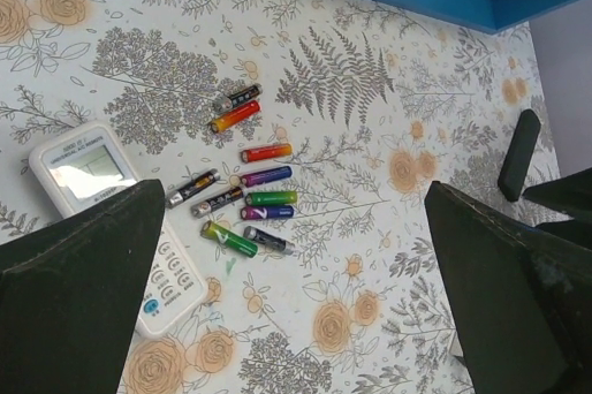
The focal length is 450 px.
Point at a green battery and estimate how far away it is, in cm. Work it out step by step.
Pixel: (212, 232)
Endpoints: (203, 227), (256, 253)
Size in pixels = sqrt((256 - 203)^2 + (253 - 227)^2) = 59 px
True size: about 4.4 cm
Distance = focal length * true size / size in pixels = 450 * 4.4 / 59 = 33.6 cm
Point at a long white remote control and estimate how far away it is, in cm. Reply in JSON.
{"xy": [82, 166], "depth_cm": 25.6}
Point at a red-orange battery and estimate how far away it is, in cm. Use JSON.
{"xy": [251, 108], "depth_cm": 35.1}
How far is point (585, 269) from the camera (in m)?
0.08
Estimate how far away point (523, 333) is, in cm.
8.7
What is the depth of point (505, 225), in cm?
10.3
